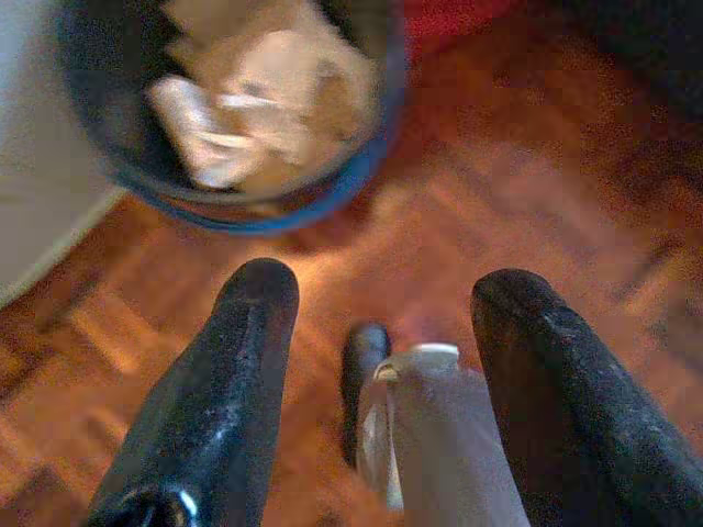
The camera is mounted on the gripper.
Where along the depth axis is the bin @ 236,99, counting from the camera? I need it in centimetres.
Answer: 51.7 cm
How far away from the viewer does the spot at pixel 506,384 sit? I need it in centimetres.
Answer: 8.6 cm
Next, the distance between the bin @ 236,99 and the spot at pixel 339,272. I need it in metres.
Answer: 0.280 m
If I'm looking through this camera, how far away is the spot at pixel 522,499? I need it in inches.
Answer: 3.0 in
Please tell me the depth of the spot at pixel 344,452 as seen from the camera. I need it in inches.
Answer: 25.6 in
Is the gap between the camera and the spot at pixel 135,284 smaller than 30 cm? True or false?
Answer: false
